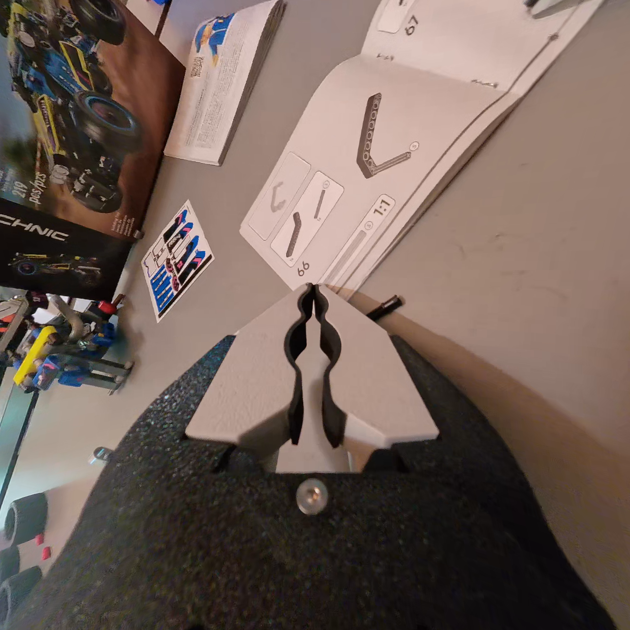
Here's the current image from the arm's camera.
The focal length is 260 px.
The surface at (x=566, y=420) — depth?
Approximately 0.094 meters
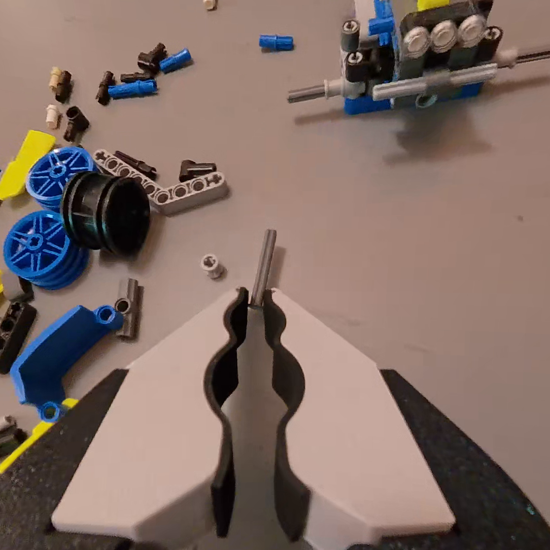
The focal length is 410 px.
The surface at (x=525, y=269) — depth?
Approximately 0.153 meters
